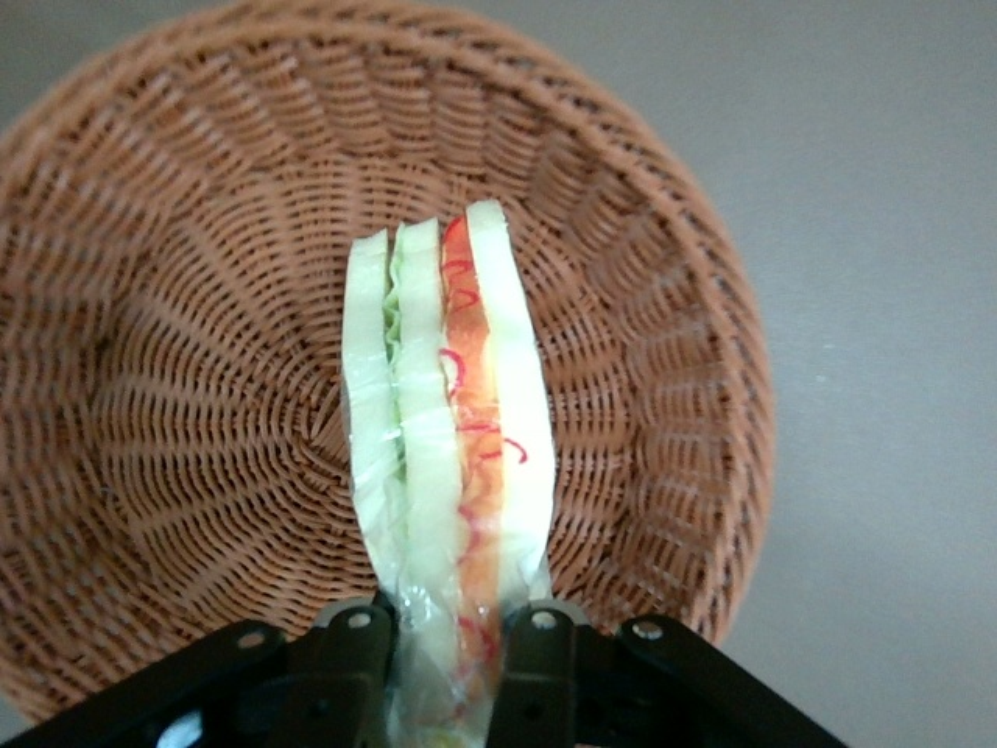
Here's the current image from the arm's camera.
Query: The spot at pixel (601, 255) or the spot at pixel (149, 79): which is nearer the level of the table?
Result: the spot at pixel (601, 255)
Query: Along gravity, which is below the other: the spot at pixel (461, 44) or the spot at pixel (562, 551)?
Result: the spot at pixel (562, 551)
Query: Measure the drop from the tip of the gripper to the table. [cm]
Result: approximately 9.4 cm
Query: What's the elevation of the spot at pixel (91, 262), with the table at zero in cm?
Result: approximately 2.1 cm
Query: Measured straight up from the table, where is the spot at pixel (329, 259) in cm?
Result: approximately 1.6 cm
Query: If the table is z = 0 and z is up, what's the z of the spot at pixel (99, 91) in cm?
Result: approximately 5.3 cm
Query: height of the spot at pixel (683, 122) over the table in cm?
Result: approximately 0.0 cm
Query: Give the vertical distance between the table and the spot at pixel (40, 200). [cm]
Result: approximately 4.3 cm
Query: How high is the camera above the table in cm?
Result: approximately 25.1 cm
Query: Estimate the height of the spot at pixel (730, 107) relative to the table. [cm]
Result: approximately 0.0 cm
